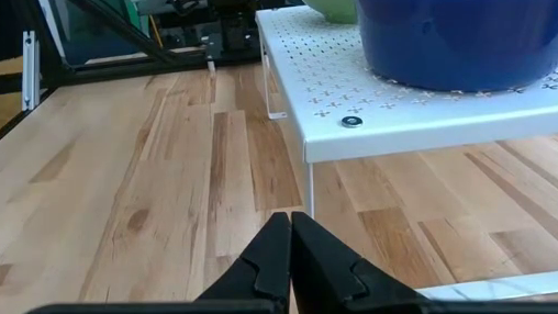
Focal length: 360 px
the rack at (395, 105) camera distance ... 0.172 m
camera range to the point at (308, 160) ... 0.154 m
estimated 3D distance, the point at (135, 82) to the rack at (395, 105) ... 0.601 m
